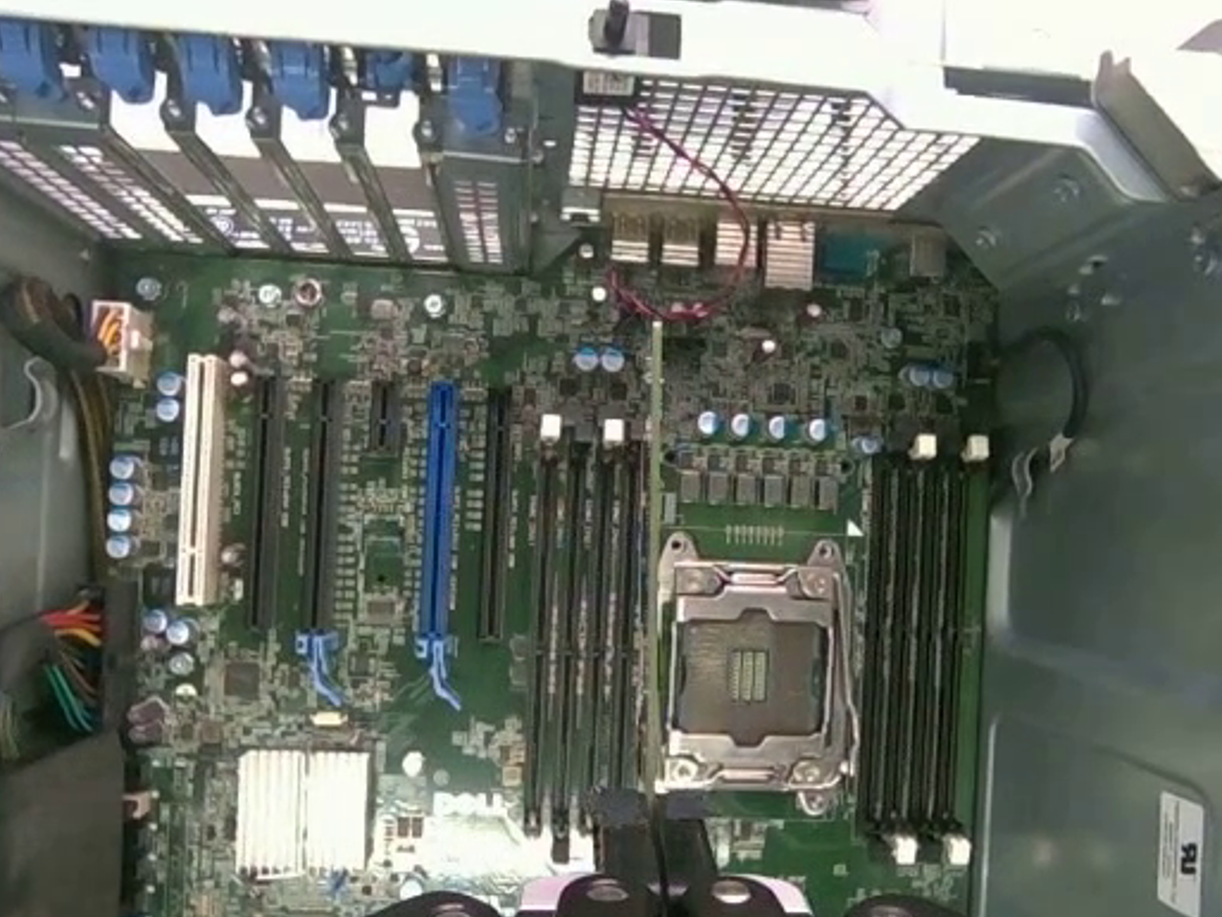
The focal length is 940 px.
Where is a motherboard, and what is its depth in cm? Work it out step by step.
Location: (494, 551)
Endpoints: (141, 632), (979, 614)
Size in the image = √((979 − 141)² + (632 − 614)²) = 838 px
Physical size ≈ 30.7 cm
Depth = focal length × physical size ÷ size in the image = 940 × 30.7 ÷ 838 = 34.4 cm
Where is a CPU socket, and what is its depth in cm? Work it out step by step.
Location: (758, 687)
Endpoints: (757, 789), (759, 562)
Size in the image = √((759 − 757)² + (789 − 562)²) = 227 px
Physical size ≈ 8.4 cm
Depth = focal length × physical size ÷ size in the image = 940 × 8.4 ÷ 227 = 34.8 cm
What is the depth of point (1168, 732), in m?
0.256
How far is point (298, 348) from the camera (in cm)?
33.7
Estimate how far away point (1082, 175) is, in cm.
23.3
